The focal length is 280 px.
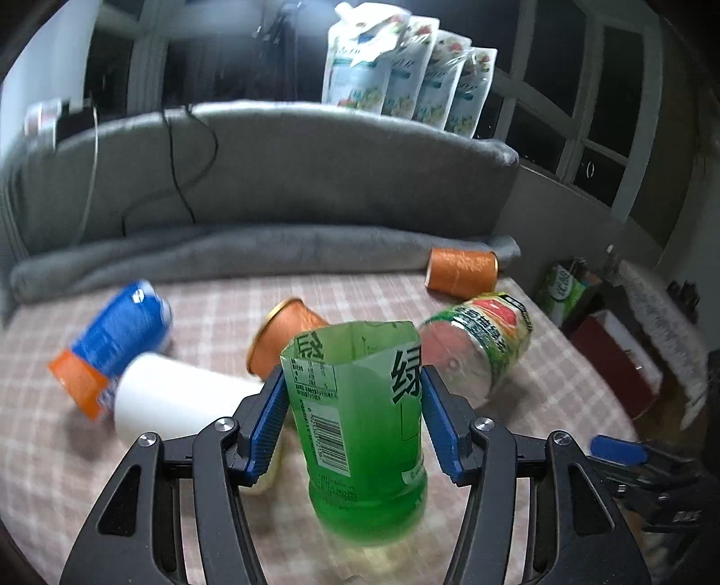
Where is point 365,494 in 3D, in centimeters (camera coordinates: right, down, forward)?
(0.4, 7.3, 8.5)

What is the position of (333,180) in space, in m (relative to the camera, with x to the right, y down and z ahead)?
(-0.027, -0.146, 0.318)

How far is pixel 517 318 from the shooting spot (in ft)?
0.70

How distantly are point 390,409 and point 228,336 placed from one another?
0.663 feet

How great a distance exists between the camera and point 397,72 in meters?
0.34

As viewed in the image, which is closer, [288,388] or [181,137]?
[288,388]

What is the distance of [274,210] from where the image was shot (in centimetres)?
31.8

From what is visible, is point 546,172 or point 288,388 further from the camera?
point 546,172

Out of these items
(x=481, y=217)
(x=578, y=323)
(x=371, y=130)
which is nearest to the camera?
(x=371, y=130)

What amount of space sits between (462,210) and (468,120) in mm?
203

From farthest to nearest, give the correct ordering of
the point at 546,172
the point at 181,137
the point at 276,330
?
the point at 546,172, the point at 181,137, the point at 276,330

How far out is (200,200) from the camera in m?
0.28

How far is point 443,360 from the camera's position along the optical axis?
8.06 inches

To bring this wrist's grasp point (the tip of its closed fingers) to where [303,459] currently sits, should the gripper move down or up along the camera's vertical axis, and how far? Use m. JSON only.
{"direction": "down", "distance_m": 0.078}

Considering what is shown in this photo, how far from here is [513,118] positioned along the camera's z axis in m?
1.04

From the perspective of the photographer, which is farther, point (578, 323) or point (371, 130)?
point (578, 323)

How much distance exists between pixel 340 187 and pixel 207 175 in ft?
0.54

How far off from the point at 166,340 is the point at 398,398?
0.21 metres

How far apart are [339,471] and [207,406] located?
0.255ft

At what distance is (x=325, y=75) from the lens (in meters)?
0.35

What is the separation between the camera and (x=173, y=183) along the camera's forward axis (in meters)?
0.25

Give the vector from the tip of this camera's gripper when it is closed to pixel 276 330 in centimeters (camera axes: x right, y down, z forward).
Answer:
(-5.2, -1.4, 4.8)

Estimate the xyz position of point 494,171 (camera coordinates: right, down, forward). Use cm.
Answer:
(22.2, -20.4, 36.8)

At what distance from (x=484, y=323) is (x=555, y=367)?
0.19 meters

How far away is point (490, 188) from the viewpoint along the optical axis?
38.8 centimetres

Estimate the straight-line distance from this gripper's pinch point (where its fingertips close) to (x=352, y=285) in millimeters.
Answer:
211

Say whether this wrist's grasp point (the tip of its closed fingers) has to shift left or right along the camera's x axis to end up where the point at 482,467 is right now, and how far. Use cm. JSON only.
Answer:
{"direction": "right", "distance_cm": 3.5}
